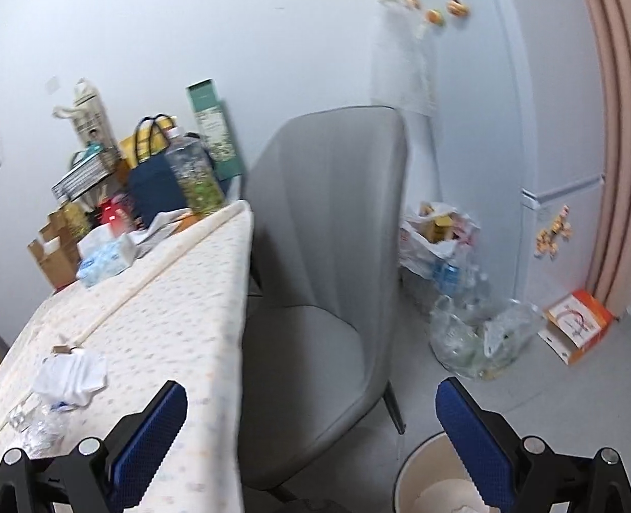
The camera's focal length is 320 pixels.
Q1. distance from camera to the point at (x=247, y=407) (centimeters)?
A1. The camera is 58.4 centimeters from the point at (x=247, y=407).

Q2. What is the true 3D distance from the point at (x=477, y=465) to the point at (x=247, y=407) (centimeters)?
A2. Around 60.5 centimeters, point to point.

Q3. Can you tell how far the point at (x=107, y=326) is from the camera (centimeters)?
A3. Approximately 43.4 centimeters.

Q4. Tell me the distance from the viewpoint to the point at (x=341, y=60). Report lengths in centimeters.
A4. The depth is 97.5 centimeters.

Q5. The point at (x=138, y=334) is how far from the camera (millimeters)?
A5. About 386 millimeters.

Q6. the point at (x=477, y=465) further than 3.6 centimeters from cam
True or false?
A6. true

